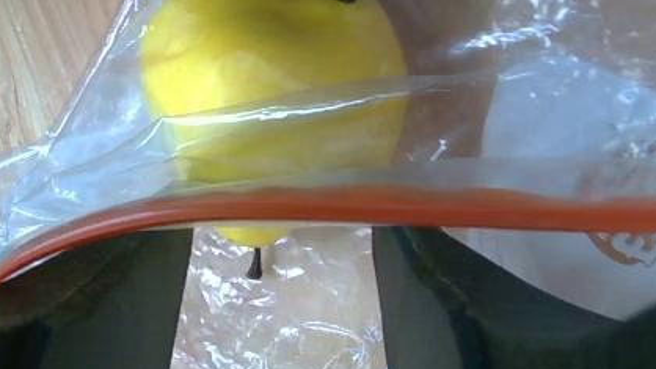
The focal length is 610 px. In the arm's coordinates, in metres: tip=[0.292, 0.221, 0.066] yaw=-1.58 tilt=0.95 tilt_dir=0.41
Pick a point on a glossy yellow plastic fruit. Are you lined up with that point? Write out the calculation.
Glossy yellow plastic fruit: at (244, 51)
Spot straight below the gripper: (281, 201)
Gap right in the picture ≈ -0.007 m
Gap up in the picture ≈ 0.036 m
Picture right, in the arm's axes = (cos(yaw), sin(yaw)) = (cos(-1.58), sin(-1.58)) = (-0.009, -1.000)
Picture up, in the arm's axes = (-sin(yaw), cos(yaw)) = (1.000, -0.009)
Move = gap right × picture right + gap up × picture up = -0.007 × (-0.009, -1.000) + 0.036 × (1.000, -0.009) = (0.036, 0.007) m
Target = tip + move = (0.292, 0.221) + (0.036, 0.007) = (0.328, 0.228) m
Length of the move = √(0.036² + 0.007²) = 0.037 m
Lined up (within 0.02 m)? 0.037 ≥ 0.02, so no
